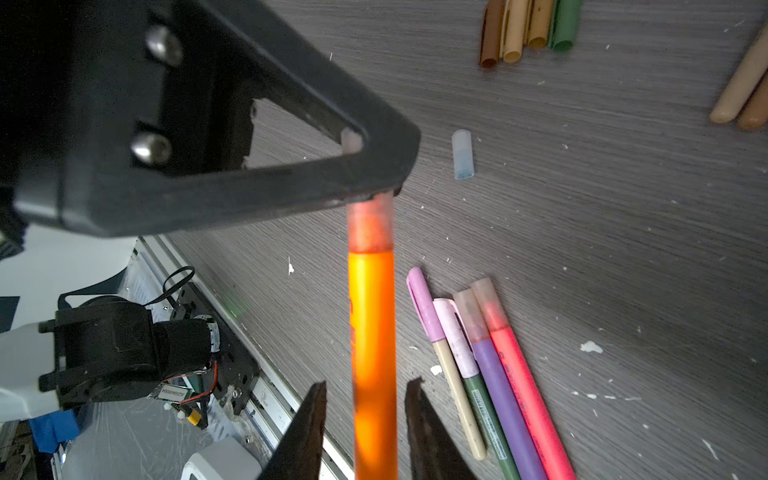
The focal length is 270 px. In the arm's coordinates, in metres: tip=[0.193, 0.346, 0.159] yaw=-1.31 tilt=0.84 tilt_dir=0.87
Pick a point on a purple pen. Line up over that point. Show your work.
Purple pen: at (502, 397)
Spot straight below the gripper: (458, 343)
Error right in the picture ≈ 0.027 m
Error up in the picture ≈ -0.031 m
Picture right, in the arm's axes = (cos(yaw), sin(yaw)) = (cos(-1.31), sin(-1.31)) = (0.258, -0.966)
Picture up, in the arm's axes = (-sin(yaw), cos(yaw)) = (0.966, 0.258)
Move = error right * picture right + error up * picture up = 0.027 * (0.258, -0.966) + (-0.031) * (0.966, 0.258) = (-0.023, -0.034) m
Goal = tip + move = (0.193, 0.346) + (-0.023, -0.034) = (0.170, 0.312) m
Length of the move = sqrt((-0.023)^2 + (-0.034)^2) = 0.041 m
Lined up to begin with (within 0.02 m)? 0.041 >= 0.02, so no
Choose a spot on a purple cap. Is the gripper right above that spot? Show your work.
Purple cap: at (417, 284)
Spot straight below the gripper: (458, 343)
Error right in the picture ≈ -0.031 m
Error up in the picture ≈ 0.042 m
Picture right, in the arm's axes = (cos(yaw), sin(yaw)) = (cos(-1.31), sin(-1.31)) = (0.258, -0.966)
Picture up, in the arm's axes = (-sin(yaw), cos(yaw)) = (0.966, 0.258)
Move = error right * picture right + error up * picture up = -0.031 * (0.258, -0.966) + 0.042 * (0.966, 0.258) = (0.033, 0.041) m
Goal = tip + move = (0.193, 0.346) + (0.033, 0.041) = (0.226, 0.387) m
Length of the move = sqrt(0.033^2 + 0.041^2) = 0.053 m
Lined up (within 0.02 m)? 0.053 >= 0.02, so no
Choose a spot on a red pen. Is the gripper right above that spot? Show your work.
Red pen: at (542, 441)
Spot straight below the gripper: (458, 343)
Error right in the picture ≈ 0.048 m
Error up in the picture ≈ -0.052 m
Picture right, in the arm's axes = (cos(yaw), sin(yaw)) = (cos(-1.31), sin(-1.31)) = (0.258, -0.966)
Picture up, in the arm's axes = (-sin(yaw), cos(yaw)) = (0.966, 0.258)
Move = error right * picture right + error up * picture up = 0.048 * (0.258, -0.966) + (-0.052) * (0.966, 0.258) = (-0.038, -0.060) m
Goal = tip + move = (0.193, 0.346) + (-0.038, -0.060) = (0.155, 0.286) m
Length of the move = sqrt((-0.038)^2 + (-0.060)^2) = 0.071 m
Lined up (within 0.02 m)? 0.071 >= 0.02, so no
